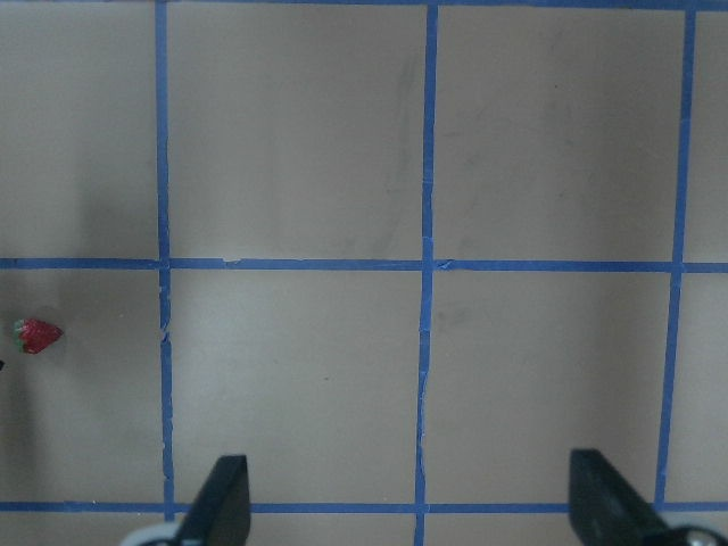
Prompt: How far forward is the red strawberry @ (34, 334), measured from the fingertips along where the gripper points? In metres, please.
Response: 0.301 metres

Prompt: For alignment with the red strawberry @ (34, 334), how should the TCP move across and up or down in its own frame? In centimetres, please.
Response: left by 30.8 centimetres, down by 2.7 centimetres

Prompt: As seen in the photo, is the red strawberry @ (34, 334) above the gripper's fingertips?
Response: yes

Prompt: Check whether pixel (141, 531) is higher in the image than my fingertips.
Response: no

